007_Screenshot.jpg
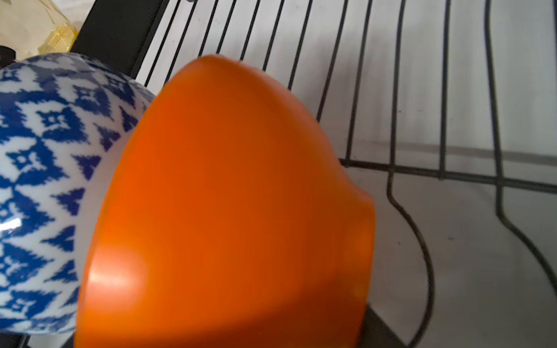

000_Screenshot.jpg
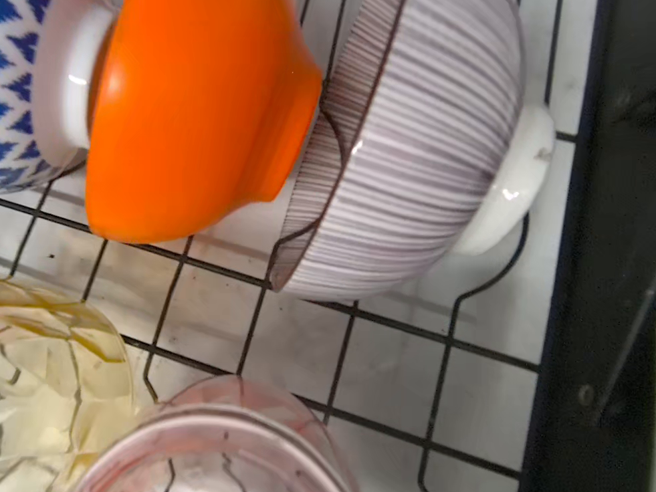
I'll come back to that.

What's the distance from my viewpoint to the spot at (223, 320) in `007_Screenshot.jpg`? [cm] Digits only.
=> 7
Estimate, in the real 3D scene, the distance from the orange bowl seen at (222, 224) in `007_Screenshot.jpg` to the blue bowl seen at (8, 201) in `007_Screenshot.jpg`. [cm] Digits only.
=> 7
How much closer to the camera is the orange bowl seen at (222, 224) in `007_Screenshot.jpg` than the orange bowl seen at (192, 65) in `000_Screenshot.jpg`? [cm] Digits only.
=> 4
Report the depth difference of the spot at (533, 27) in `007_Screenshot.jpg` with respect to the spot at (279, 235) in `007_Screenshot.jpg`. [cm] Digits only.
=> 7
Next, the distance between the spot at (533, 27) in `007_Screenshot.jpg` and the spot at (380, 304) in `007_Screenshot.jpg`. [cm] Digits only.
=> 12
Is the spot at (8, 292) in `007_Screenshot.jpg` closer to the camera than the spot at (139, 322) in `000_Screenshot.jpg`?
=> yes
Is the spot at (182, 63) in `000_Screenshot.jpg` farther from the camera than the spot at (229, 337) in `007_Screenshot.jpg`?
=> yes
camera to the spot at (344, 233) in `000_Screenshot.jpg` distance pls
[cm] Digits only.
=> 12
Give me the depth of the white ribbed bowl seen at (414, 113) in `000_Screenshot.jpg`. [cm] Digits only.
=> 11
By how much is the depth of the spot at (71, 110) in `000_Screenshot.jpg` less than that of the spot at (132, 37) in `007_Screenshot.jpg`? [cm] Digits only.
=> 7
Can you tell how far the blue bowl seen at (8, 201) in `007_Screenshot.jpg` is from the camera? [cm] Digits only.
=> 9
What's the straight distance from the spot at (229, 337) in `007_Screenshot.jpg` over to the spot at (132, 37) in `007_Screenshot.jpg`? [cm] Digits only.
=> 21
